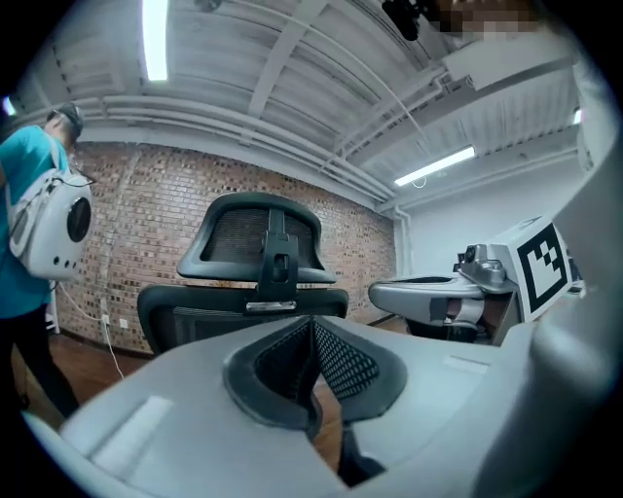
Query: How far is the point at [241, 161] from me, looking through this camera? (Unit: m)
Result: 1.595 meters.
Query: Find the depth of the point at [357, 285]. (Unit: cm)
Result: 238.3 centimeters.
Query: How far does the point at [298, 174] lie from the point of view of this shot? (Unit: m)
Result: 2.014 meters.
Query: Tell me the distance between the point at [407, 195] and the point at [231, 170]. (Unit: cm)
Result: 292.8 centimeters.
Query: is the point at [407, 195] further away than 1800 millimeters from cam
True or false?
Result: True.
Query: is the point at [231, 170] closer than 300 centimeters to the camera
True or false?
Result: True.
